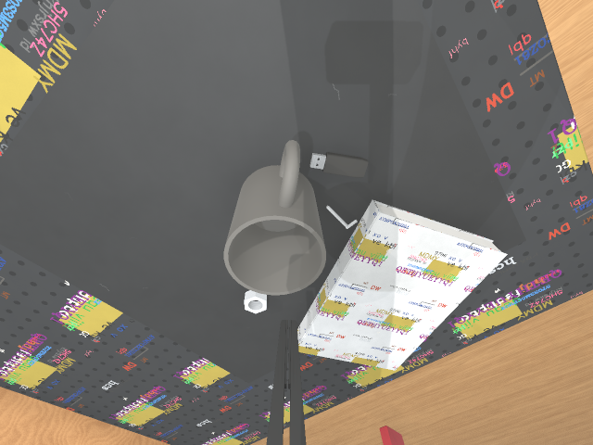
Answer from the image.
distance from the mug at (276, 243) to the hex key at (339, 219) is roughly 68 mm
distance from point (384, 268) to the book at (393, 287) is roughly 32 mm
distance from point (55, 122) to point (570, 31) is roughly 1106 mm
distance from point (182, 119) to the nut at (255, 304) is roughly 220 mm
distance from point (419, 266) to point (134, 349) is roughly 386 mm
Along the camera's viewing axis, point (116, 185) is 263 mm out.
